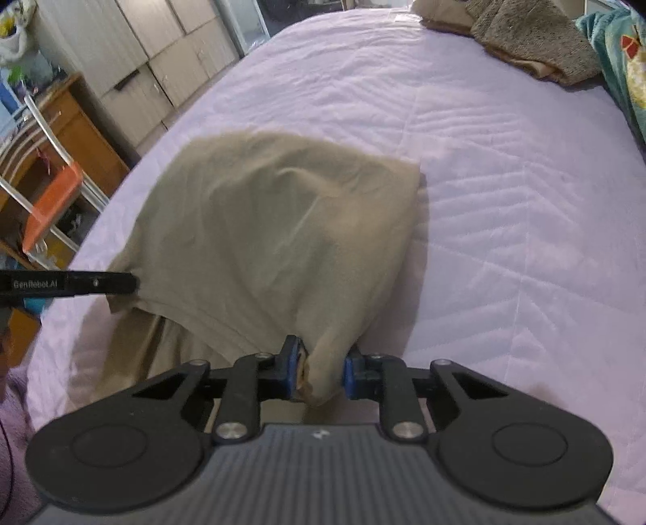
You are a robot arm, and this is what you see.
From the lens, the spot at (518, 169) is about 0.233 meters away.
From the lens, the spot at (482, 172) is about 0.240 meters away.
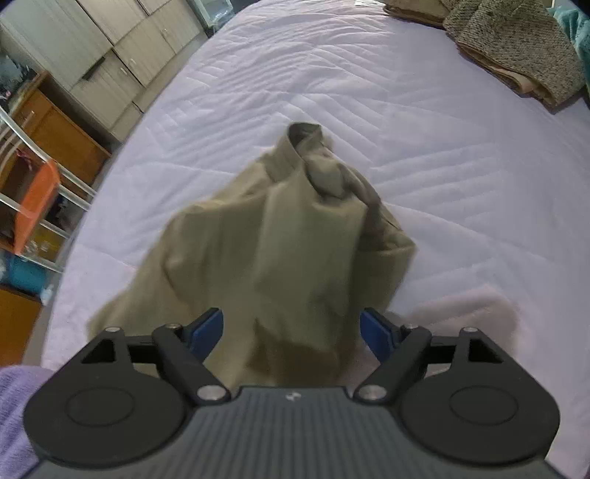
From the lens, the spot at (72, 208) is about 1.314 meters away.
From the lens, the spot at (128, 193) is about 0.338 meters away.
